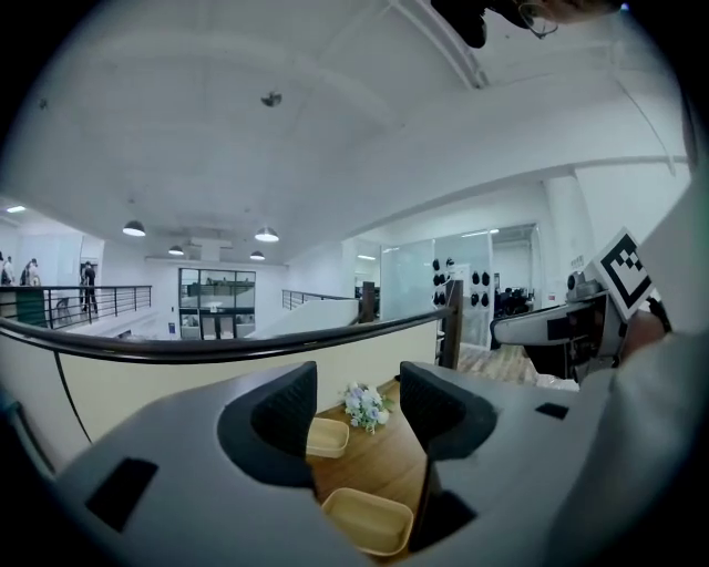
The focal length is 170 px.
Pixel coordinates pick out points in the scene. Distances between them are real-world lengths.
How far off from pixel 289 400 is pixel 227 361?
487 mm

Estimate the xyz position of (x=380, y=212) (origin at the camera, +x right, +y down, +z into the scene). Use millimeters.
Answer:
(338, -963, 2225)

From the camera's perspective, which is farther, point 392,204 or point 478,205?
point 478,205

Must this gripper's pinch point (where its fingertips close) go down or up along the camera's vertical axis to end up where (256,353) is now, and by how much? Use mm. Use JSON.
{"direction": "down", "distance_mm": 165}

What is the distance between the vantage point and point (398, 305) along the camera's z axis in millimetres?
4243

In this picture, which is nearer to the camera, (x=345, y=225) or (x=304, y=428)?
(x=304, y=428)

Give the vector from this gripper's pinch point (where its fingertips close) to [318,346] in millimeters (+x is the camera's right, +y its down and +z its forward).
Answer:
(-140, 176, 446)

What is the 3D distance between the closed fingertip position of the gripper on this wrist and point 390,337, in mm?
712

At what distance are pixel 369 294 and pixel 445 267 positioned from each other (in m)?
1.96

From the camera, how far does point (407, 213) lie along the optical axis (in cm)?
201.1

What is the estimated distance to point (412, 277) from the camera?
400.5 centimetres

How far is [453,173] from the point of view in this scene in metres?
1.40

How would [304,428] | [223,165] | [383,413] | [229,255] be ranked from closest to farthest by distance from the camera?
[304,428], [383,413], [223,165], [229,255]

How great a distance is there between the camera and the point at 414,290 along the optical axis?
3.93m

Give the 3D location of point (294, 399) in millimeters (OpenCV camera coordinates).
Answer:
(-29, 55, 66)

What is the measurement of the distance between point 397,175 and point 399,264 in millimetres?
2624

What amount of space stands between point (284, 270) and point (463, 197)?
17.843 feet

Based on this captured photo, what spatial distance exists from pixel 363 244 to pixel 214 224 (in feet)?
14.25

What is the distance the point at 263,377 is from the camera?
6.6 centimetres

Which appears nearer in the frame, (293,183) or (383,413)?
(383,413)

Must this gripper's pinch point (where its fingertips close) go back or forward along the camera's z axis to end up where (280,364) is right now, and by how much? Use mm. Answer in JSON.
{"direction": "forward", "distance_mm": 354}

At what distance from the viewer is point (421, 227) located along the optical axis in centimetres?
378.3

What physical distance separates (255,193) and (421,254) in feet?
13.60

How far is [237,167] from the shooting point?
2.40 m

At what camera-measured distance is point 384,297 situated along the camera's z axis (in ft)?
14.32

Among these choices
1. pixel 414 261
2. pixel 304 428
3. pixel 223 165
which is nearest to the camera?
pixel 304 428

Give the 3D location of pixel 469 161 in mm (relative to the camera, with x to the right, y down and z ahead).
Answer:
(1111, -1183, 1252)
